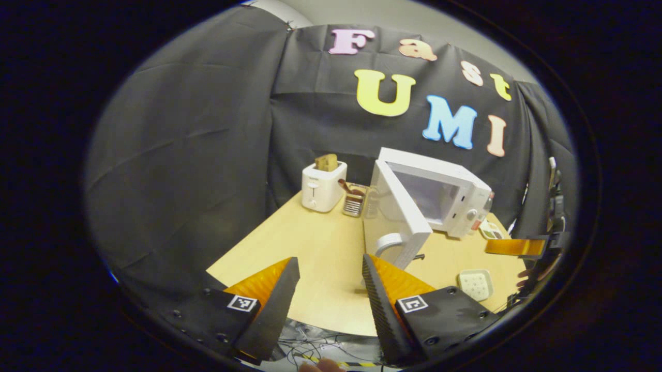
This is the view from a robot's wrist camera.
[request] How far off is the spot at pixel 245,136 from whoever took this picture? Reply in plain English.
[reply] 77.6 cm from the camera.
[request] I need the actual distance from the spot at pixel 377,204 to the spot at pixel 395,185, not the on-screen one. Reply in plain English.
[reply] 10.3 cm
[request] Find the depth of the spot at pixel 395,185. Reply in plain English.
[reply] 33.6 cm.
